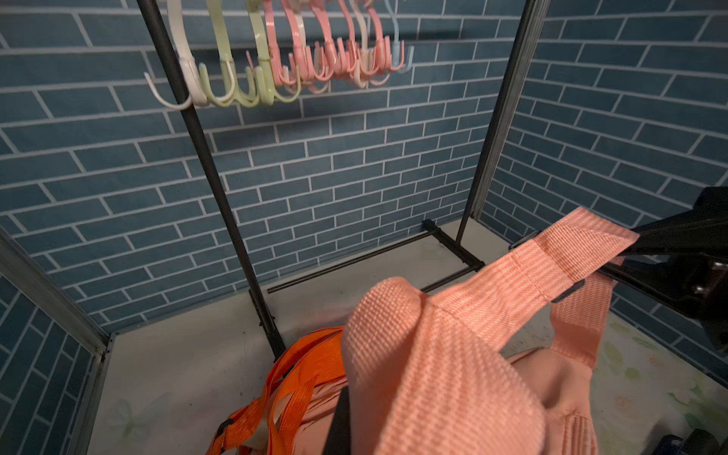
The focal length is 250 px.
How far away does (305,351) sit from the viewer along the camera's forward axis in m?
0.442

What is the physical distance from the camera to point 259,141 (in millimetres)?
528

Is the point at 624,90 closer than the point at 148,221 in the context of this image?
No

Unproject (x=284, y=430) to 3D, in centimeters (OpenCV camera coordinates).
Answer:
(-9.0, 22.2, 32.4)

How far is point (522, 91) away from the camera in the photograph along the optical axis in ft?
2.531

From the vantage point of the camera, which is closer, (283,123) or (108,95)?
(108,95)

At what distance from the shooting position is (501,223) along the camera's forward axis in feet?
3.153

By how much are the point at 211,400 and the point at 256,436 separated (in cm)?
22.8

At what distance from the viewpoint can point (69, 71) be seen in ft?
1.187

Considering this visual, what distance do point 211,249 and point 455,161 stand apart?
78.7 centimetres

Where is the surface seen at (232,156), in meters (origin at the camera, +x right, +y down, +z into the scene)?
(-0.250, -0.166, 0.518)

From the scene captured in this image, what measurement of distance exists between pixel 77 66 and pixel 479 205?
1.101m

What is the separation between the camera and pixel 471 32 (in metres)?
0.639

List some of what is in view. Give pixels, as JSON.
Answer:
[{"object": "strap", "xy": [512, 283]}]

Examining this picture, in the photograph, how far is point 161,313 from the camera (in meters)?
0.624

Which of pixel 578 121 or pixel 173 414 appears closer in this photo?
pixel 173 414

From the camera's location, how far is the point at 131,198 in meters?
0.478
